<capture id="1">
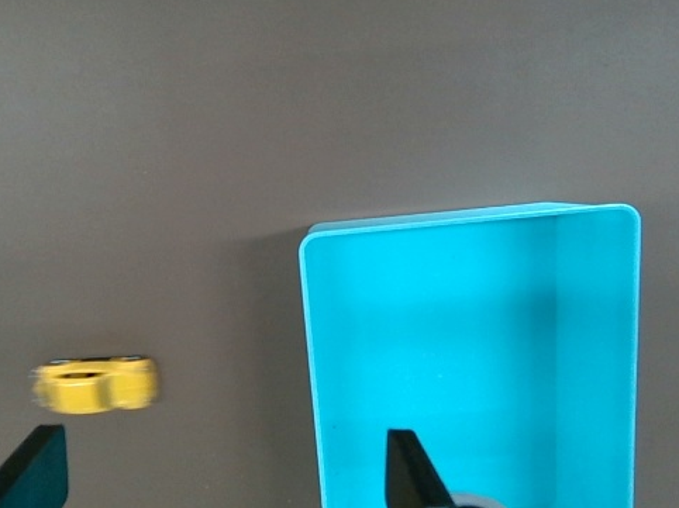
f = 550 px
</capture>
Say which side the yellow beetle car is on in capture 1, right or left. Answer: Left.
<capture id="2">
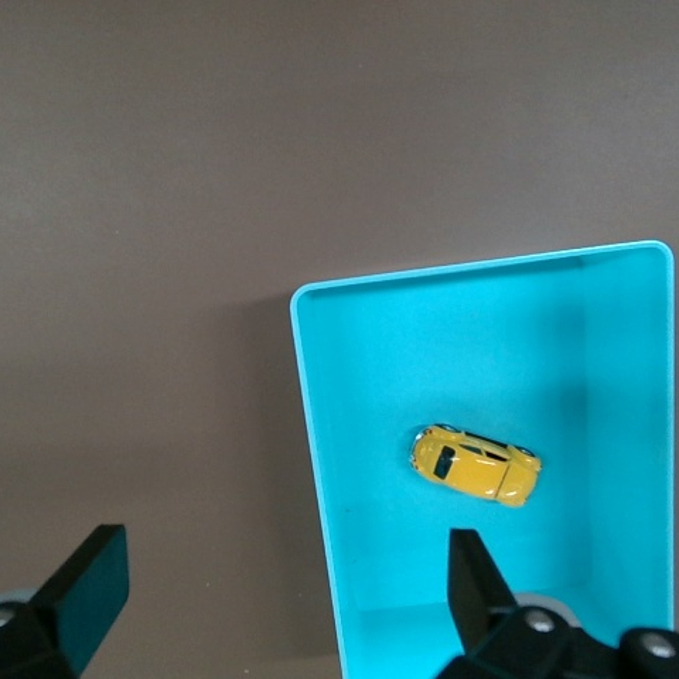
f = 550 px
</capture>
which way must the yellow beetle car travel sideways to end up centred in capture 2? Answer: Left.
